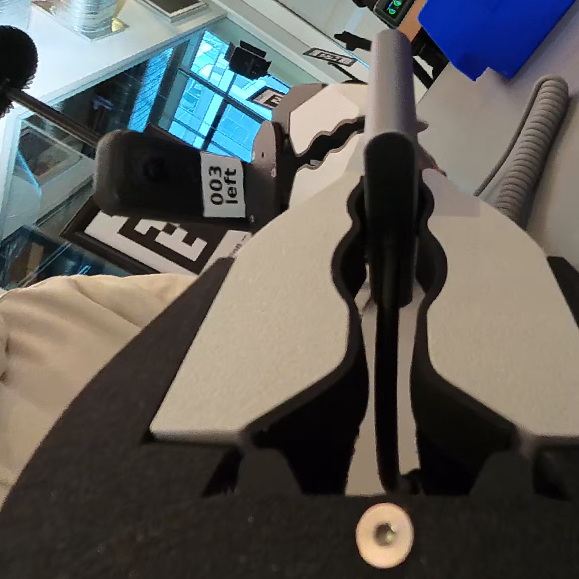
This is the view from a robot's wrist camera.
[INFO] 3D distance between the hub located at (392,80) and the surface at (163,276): 544 millimeters.
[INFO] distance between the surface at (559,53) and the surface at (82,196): 5007 millimeters.
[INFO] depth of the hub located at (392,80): 100 millimeters.
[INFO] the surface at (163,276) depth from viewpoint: 618 millimeters.
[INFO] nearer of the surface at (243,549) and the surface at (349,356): The surface at (243,549).
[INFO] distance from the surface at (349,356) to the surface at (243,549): 29 millimeters.
